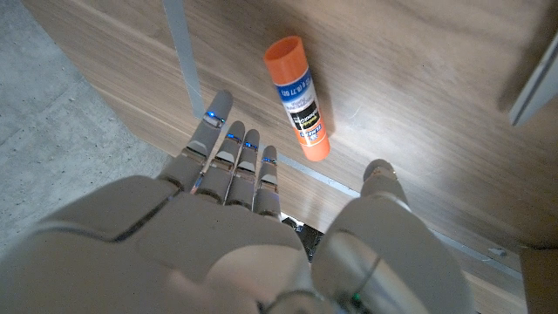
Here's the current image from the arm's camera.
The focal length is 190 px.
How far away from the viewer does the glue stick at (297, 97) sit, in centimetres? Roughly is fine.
14 centimetres
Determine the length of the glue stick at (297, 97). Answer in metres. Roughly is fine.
0.10 metres
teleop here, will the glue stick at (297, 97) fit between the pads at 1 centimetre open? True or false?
false
